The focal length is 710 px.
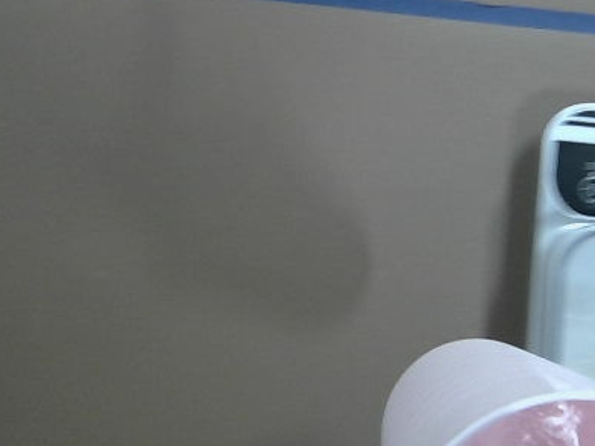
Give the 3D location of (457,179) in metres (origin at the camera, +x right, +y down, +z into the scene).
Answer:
(0.075, -0.020, 0.326)

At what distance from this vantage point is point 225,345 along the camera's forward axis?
1.066ft

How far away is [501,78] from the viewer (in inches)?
12.87

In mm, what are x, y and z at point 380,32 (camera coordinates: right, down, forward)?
(39, -90, 326)

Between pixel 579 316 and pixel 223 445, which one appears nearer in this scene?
pixel 579 316

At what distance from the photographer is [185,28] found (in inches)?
12.80

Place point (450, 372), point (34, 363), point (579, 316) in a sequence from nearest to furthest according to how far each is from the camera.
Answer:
point (450, 372) < point (579, 316) < point (34, 363)

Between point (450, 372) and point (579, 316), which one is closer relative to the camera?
point (450, 372)

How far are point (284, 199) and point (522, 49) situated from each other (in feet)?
0.441

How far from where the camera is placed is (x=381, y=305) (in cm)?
32.6

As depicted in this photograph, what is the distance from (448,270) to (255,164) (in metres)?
0.102

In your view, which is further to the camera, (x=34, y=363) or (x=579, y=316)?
(x=34, y=363)

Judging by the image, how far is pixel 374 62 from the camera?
0.326 metres

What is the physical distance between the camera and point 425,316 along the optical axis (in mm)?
326

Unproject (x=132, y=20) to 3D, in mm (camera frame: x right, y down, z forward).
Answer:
(-76, -93, 325)

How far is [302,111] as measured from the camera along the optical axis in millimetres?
326

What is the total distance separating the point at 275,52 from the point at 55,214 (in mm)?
123

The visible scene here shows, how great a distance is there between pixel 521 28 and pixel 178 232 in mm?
188

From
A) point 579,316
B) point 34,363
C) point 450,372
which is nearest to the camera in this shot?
point 450,372

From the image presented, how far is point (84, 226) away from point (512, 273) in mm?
197

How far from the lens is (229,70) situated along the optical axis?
0.325 metres

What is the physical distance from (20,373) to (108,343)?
0.130 feet

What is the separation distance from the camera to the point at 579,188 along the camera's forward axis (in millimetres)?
311
